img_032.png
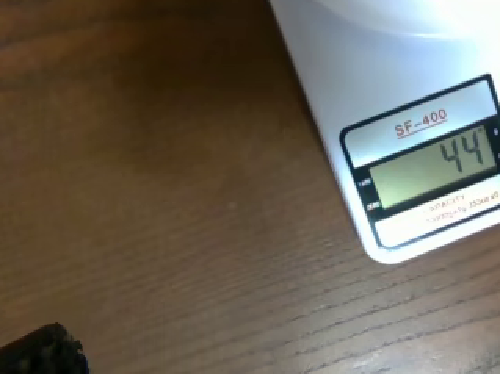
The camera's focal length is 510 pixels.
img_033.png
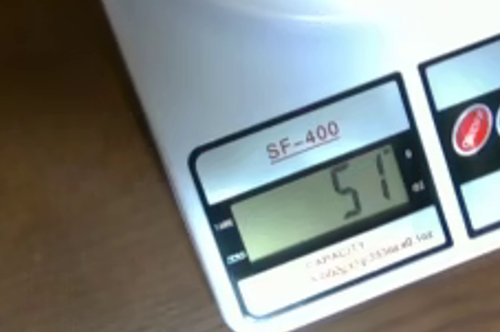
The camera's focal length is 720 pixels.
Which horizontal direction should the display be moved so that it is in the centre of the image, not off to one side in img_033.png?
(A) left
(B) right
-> (A)
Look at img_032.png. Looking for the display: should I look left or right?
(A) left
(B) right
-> (B)
